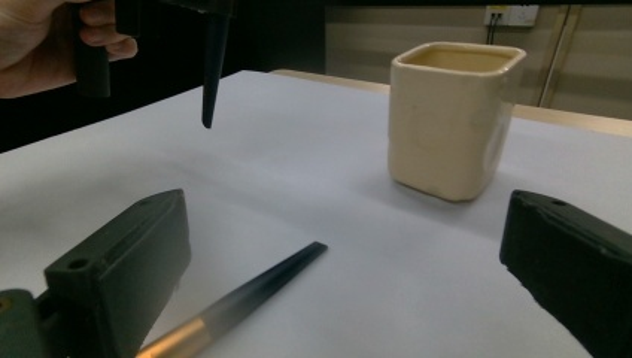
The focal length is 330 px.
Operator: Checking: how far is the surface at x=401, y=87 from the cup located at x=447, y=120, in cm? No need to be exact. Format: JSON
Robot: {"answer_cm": 4}
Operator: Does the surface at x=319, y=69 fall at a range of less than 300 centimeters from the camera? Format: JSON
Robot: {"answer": true}
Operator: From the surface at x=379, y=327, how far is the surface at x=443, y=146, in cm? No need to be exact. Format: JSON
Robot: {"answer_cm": 14}
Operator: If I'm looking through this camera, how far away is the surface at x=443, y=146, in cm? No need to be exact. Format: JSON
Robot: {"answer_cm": 24}
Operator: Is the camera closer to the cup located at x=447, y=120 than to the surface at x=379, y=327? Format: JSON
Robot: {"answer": false}
